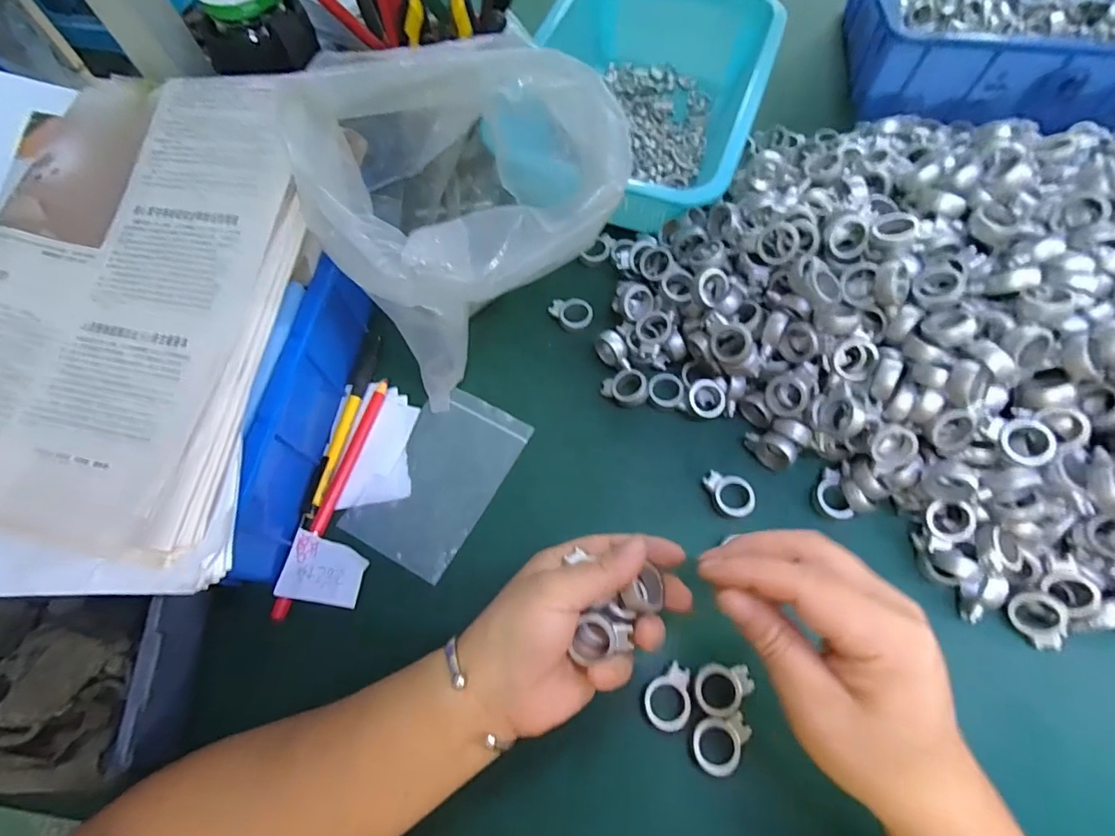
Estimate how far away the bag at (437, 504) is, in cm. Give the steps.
Edges: (486, 401), (385, 556)
Actual size ≈ 12.7 cm
Size in pixels = √((486 − 385)² + (556 − 401)²) = 185 px
Focal length ≈ 510 px
Depth = focal length × actual size ÷ size in pixels = 510 × 12.7 ÷ 185 = 35.0 cm
